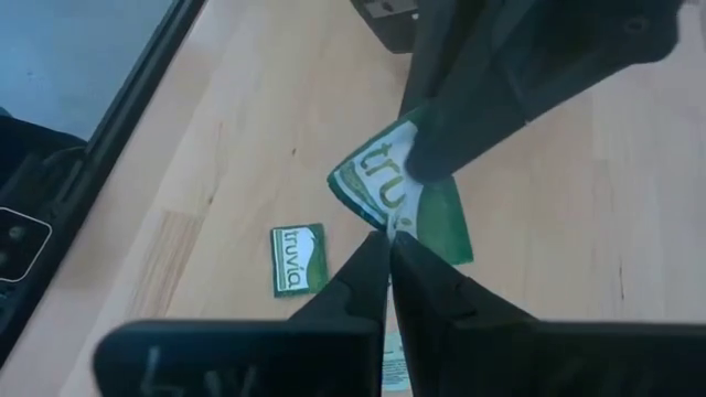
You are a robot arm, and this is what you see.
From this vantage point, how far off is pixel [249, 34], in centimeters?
Roughly 34.4 cm
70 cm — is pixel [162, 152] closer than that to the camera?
Yes
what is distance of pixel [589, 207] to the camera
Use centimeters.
Roughly 26.3 cm
